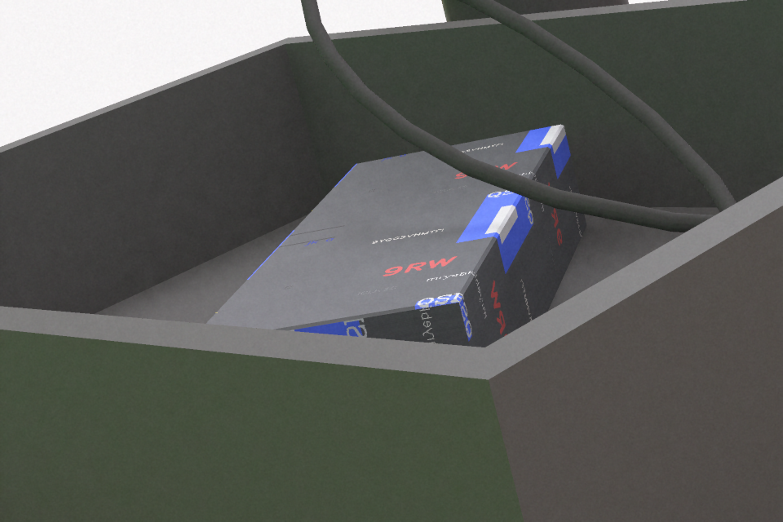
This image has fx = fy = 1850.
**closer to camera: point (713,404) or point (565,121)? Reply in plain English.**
In the comparison between point (713,404) and point (565,121), the closer to the camera is point (713,404).

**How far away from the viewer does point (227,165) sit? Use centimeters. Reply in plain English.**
Relative to the camera, point (227,165) sits at a depth of 76.3 centimeters.

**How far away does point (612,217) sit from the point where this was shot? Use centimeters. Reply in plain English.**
Looking through the camera, point (612,217) is about 53.0 centimeters away.

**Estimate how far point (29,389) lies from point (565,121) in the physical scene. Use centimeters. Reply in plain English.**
Going straight from point (565,121) to point (29,389) covers 30.1 centimeters.

